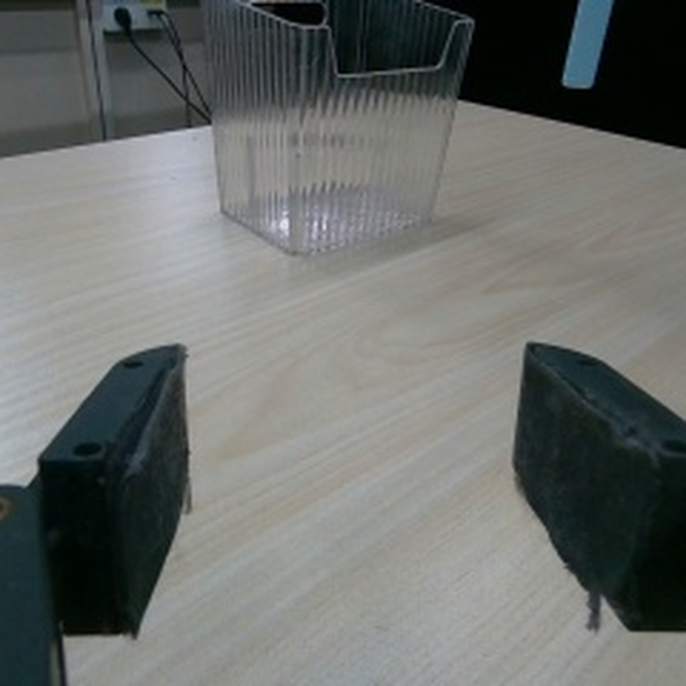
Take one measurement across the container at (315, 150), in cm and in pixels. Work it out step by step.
Real span ≈ 12.2 cm
Edge pixels: (215, 127), (450, 127)
Apparent span = 450 - 215 = 235 px
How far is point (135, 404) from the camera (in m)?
0.079
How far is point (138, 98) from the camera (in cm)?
163.2
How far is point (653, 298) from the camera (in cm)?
29.1
